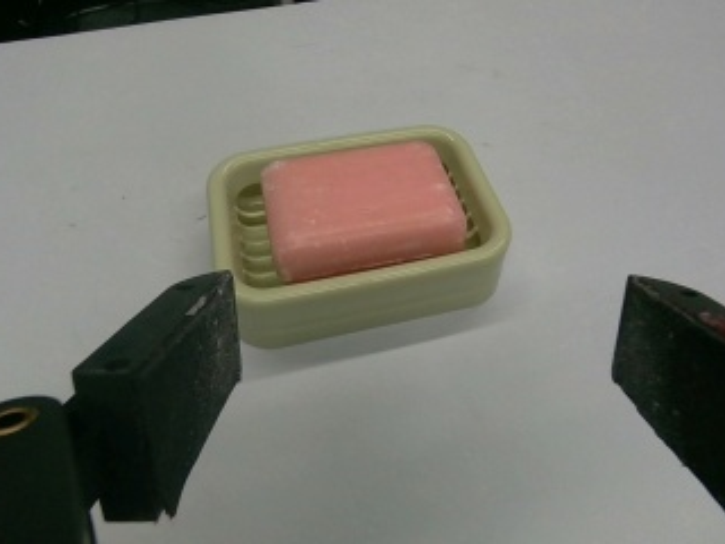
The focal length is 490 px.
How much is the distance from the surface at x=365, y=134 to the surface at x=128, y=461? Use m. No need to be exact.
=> 0.19 m
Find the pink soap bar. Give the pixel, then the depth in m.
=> x=361, y=209, 0.19 m
